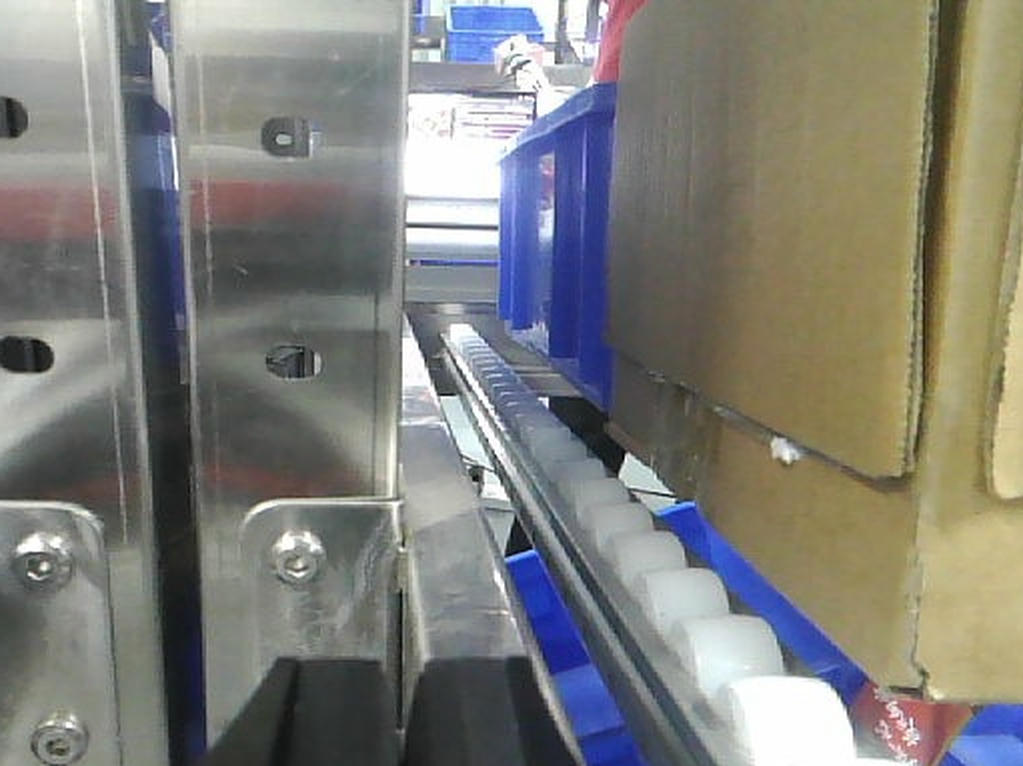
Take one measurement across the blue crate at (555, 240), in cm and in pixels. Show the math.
Physical span: about 16.3 cm
Endpoints: (554, 366), (558, 108)
Apparent span = sqrt((558 - 554)^2 + (366 - 108)^2) = 258 px
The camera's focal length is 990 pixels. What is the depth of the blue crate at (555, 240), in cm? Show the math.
Distance = focal length * physical span / apparent span = 990 * 16.3 / 258 = 62.5 cm
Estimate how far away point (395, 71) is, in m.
0.20
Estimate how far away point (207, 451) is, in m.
0.23
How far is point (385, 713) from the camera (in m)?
0.10
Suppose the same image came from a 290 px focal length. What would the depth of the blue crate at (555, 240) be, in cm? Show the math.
Distance = focal length * physical span / apparent span = 290 * 16.3 / 258 = 18.3 cm
